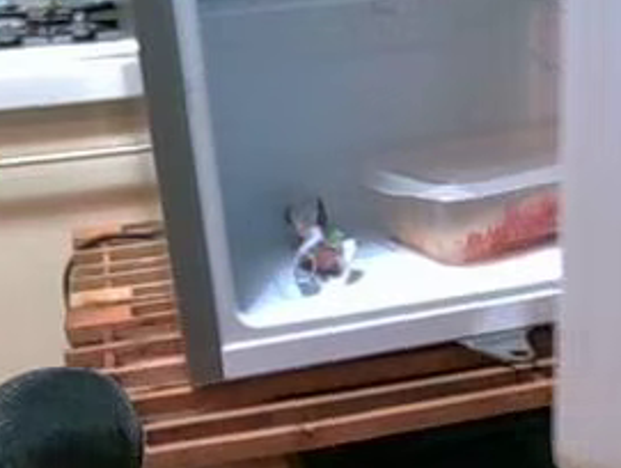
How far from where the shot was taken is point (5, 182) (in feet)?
3.14

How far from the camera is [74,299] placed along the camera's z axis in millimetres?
782

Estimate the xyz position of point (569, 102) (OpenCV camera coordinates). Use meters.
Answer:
(0.086, -0.043, 0.313)

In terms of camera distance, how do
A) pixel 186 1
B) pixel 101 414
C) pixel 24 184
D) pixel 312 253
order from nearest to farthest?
pixel 101 414
pixel 186 1
pixel 312 253
pixel 24 184

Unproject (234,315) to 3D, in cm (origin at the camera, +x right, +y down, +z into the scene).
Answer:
(-4.8, 5.2, 59.2)

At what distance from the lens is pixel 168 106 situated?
1.778 ft

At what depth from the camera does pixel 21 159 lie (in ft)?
3.11

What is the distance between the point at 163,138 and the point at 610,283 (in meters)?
0.31

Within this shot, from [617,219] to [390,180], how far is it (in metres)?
0.38

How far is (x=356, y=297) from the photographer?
0.63 m

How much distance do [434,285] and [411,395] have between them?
0.289ft

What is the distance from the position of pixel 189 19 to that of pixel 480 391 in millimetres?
284

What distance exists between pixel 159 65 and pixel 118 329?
265mm

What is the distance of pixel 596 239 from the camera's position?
0.32 metres

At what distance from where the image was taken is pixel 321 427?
553 millimetres

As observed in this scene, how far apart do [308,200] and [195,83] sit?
24.0 cm

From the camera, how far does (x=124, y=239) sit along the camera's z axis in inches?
37.14

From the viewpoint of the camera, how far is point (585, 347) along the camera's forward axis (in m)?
0.33

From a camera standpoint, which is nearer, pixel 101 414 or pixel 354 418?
pixel 101 414

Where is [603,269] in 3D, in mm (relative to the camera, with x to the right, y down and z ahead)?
(101, 12, 318)

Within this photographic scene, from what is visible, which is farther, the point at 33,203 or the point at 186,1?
the point at 33,203

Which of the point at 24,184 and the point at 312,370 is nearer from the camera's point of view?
the point at 312,370

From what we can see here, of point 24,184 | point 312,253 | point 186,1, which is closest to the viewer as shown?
point 186,1
